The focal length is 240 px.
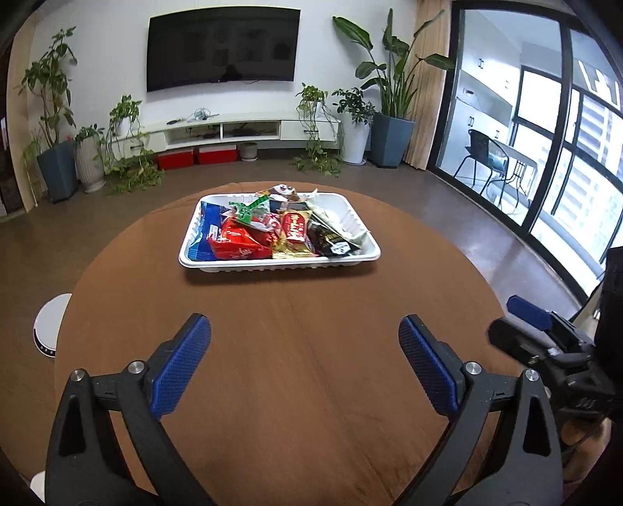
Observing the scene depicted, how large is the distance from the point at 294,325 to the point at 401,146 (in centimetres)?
278.0

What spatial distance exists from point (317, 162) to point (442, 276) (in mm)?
2126

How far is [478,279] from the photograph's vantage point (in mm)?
392

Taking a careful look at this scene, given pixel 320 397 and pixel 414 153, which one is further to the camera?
pixel 414 153

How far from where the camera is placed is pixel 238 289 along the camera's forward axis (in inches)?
13.33

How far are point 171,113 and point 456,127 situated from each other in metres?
3.417

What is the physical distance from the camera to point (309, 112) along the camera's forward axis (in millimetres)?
2146

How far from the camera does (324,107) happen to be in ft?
7.210

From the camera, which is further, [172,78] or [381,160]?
[381,160]

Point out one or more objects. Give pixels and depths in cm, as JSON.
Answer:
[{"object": "red packet", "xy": [237, 245], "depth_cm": 34.4}, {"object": "white tray", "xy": [218, 266], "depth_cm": 32.8}, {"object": "black packet", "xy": [327, 239], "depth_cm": 38.2}, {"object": "gold-and-red packet", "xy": [294, 235], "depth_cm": 38.9}, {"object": "blue packet", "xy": [208, 230], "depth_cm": 38.1}, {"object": "round brown table", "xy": [295, 350], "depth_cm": 26.3}]

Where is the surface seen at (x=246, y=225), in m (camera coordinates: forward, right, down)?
(0.367, -0.093, -0.037)

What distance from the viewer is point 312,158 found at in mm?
2359

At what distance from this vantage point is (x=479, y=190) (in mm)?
2373

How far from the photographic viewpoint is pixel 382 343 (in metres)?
0.274

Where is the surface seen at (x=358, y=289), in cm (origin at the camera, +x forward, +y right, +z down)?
(35.9, 8.0, 6.1)

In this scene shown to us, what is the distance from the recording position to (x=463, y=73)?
81.88 inches

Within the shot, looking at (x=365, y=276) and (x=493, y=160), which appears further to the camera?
(x=493, y=160)

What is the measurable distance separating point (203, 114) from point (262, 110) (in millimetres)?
621
